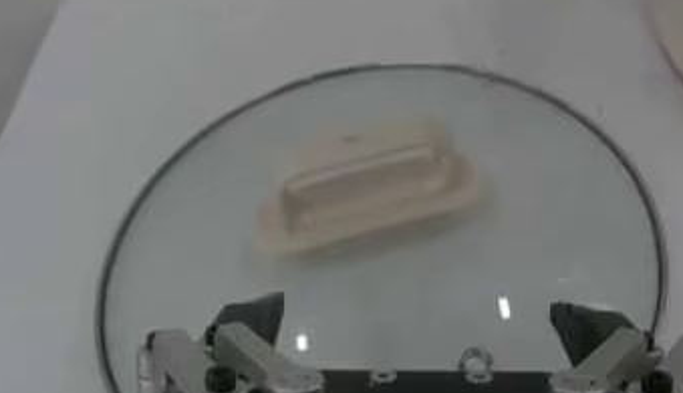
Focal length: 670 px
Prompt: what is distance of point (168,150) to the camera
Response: I'd estimate 42.9 centimeters.

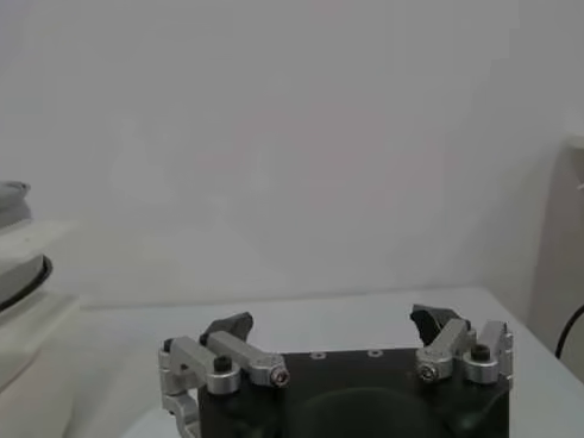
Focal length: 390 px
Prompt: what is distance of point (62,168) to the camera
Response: I'd estimate 56.9 centimeters.

